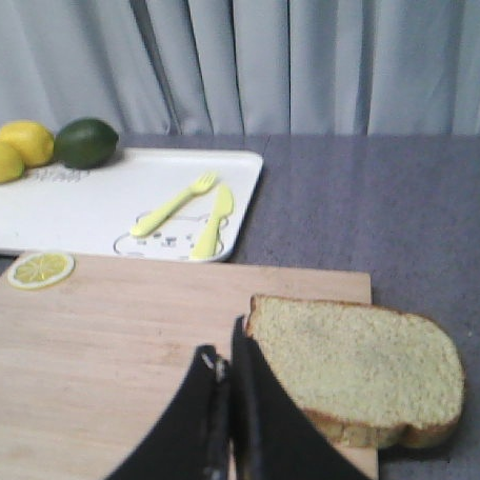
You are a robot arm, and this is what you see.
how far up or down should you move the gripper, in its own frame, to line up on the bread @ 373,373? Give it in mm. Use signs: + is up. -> -122
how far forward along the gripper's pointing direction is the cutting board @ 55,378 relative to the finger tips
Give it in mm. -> 212
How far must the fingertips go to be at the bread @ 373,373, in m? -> 0.236
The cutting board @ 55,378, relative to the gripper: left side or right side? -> left
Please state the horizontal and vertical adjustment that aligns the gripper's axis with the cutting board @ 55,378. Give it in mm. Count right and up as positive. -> -120, -150
